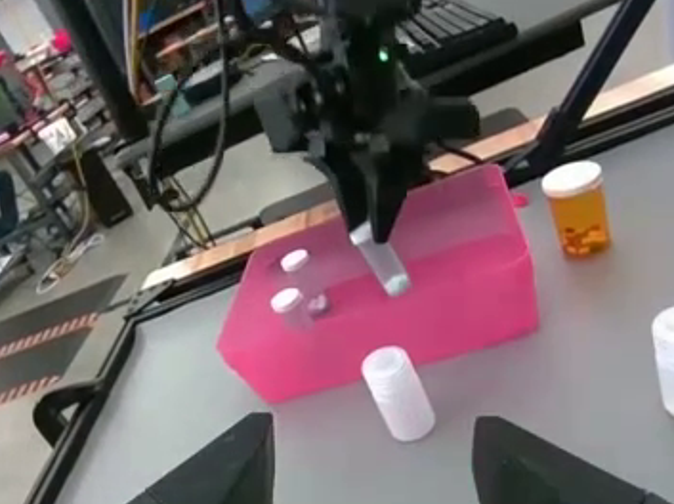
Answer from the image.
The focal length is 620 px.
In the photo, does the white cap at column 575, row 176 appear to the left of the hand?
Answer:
No
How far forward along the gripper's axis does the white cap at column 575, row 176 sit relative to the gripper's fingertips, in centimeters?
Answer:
39.8
